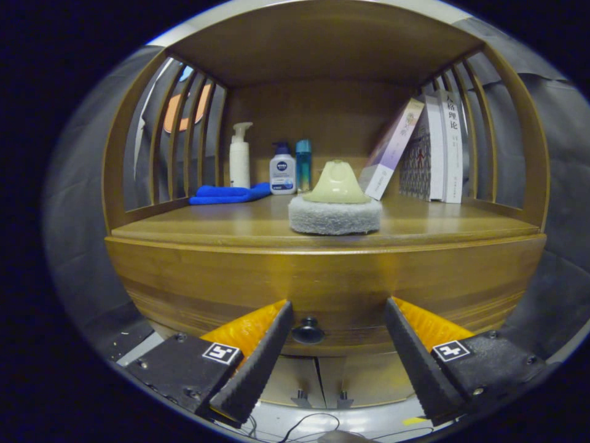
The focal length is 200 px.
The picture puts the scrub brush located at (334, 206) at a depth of 5 in.
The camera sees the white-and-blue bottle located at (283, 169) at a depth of 16 in.
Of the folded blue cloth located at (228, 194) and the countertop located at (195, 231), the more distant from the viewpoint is the folded blue cloth.
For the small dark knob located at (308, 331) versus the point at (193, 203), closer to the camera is the small dark knob located at (308, 331).
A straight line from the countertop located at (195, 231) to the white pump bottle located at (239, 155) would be 11 in long.
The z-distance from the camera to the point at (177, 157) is 11 in.
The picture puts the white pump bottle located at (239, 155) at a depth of 15 in.
